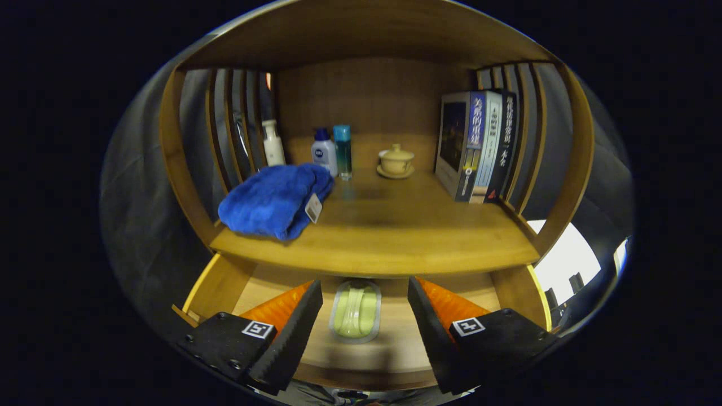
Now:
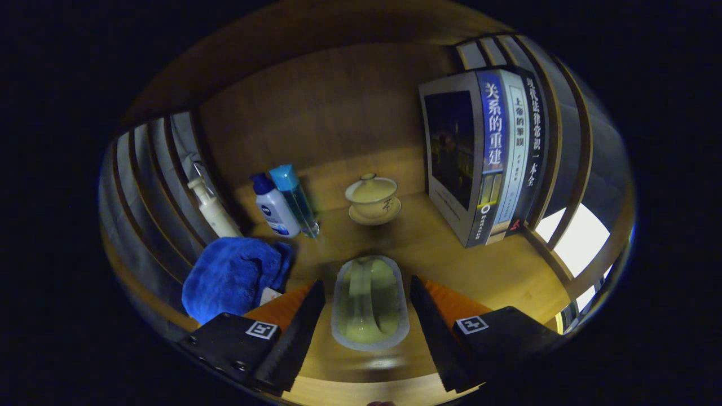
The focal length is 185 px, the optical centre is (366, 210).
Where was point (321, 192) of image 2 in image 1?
[359, 154]
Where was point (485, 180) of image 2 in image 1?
[468, 152]
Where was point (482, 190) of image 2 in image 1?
[466, 157]
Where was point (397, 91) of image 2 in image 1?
[427, 96]
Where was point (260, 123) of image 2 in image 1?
[328, 97]
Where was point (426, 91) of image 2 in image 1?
[446, 99]
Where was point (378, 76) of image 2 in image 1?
[417, 84]
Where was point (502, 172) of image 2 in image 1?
[479, 149]
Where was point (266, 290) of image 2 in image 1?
[313, 196]
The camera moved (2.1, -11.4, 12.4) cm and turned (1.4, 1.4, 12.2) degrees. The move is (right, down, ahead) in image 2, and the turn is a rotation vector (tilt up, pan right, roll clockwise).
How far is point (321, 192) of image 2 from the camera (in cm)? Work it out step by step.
In image 1: (359, 154)
Lens distortion: too large to triangulate
Estimated depth ≈ 37.5 cm
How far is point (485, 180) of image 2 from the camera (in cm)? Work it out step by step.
In image 1: (468, 152)
Lens distortion: too large to triangulate
Estimated depth ≈ 16.5 cm
